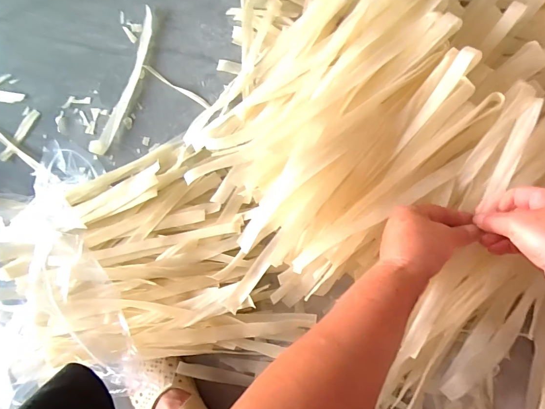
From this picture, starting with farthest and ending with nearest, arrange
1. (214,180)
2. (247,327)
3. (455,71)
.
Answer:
(214,180)
(247,327)
(455,71)

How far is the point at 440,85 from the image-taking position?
15.31 inches

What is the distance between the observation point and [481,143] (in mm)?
400

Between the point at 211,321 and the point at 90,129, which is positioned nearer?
the point at 211,321

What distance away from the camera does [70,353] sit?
0.458 m

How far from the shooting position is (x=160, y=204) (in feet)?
1.605

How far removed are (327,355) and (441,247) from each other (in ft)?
0.496

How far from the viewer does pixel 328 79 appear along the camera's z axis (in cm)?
41.5

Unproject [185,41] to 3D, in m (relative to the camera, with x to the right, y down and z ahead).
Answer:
(-0.136, -0.254, 0.548)

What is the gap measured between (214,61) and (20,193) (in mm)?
379

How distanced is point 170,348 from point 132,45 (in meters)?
0.466

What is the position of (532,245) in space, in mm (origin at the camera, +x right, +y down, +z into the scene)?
(219, 35, 299)

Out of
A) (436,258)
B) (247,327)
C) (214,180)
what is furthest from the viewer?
(214,180)

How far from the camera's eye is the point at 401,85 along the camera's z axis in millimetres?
403

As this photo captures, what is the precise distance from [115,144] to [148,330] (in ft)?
0.963

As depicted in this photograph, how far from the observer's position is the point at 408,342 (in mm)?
372

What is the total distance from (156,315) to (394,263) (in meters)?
0.323

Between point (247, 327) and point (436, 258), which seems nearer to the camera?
point (436, 258)

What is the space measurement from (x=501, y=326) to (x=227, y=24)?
1.778 ft

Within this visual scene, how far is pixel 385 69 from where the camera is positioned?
40.2 cm

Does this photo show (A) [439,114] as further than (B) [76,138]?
No

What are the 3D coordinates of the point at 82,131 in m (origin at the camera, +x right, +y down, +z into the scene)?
(-0.304, -0.116, 0.561)

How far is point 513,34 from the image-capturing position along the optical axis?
44.8 cm
